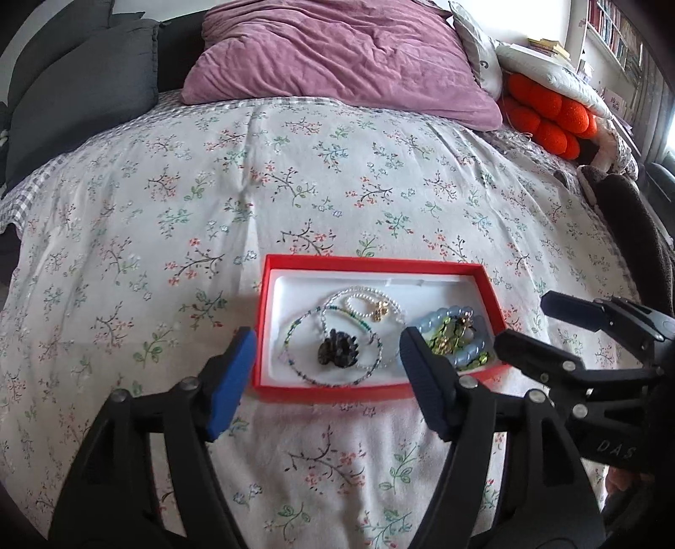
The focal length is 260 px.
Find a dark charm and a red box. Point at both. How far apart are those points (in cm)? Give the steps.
Dark charm: at (338, 349), depth ≈ 14.6 cm
Red box: at (270, 393), depth ≈ 13.7 cm
Offset across the image ≈ 4.8 cm
Depth offset = 14.6 - 13.7 = 0.9 cm
Straight-line distance = √(offset across the image² + depth offset²) = √(4.8² + 0.9²) = 4.9 cm
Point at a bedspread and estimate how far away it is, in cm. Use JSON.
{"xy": [151, 231], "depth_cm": 24.0}
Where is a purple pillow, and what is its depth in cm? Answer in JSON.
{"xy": [387, 54], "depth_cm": 44.6}
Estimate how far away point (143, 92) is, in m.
0.433
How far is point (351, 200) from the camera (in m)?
0.295
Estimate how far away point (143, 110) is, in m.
0.461
